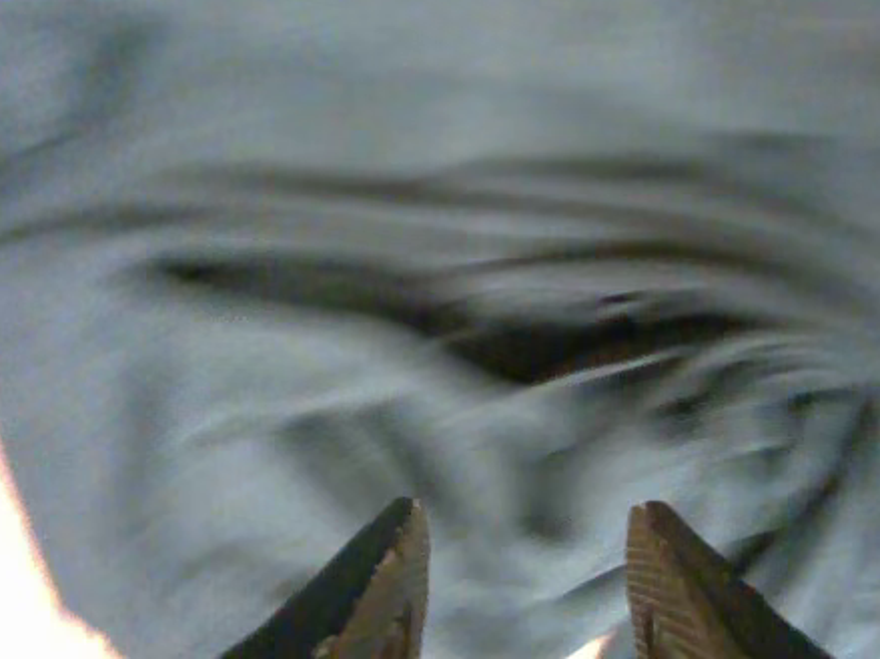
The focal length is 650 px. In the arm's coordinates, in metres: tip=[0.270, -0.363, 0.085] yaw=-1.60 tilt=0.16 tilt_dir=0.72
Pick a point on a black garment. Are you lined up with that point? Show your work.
Black garment: pixel (534, 231)
Going straight down, the gripper lands at: (563, 317)
Gap right in the image: about -0.009 m
Gap up in the image: about 0.024 m
Image right, in the arm's axes = (cos(yaw), sin(yaw)) = (cos(-1.60), sin(-1.60)) = (-0.029, -1.000)
Image up, in the arm's axes = (-sin(yaw), cos(yaw)) = (1.000, -0.029)
Move = gap right * image right + gap up * image up = -0.009 * (-0.029, -1.000) + 0.024 * (1.000, -0.029) = (0.024, 0.008) m
Target = tip + move = (0.270, -0.363) + (0.024, 0.008) = (0.294, -0.355) m
Distance to move = sqrt(0.024^2 + 0.008^2) = 0.025 m
Lined up (within 0.02 m)? 0.025 >= 0.02, so no
